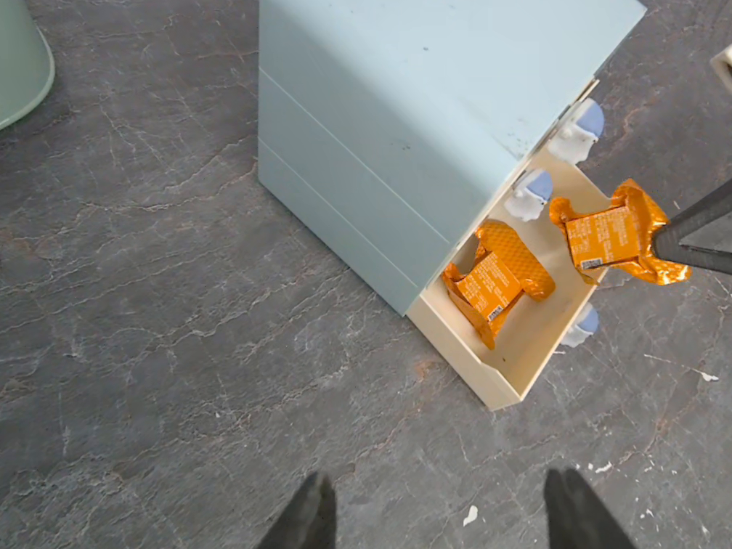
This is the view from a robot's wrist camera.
Which object, pixel column 510, row 53 or pixel column 235, row 420, has more distance to the camera? pixel column 235, row 420
How far does the camera sit from the pulled-out bottom drawer at column 539, row 363? A rough figure will do. ~28 centimeters
So how far away from us is pixel column 697, row 348 in this picture? A rough figure will do. ~36 centimeters
i need the depth for pixel column 79, row 405
A rough figure will do. ~28 centimeters
Work out how far pixel column 102, row 486 is from the camera's viewpoint. A rough figure will do. ~27 centimeters
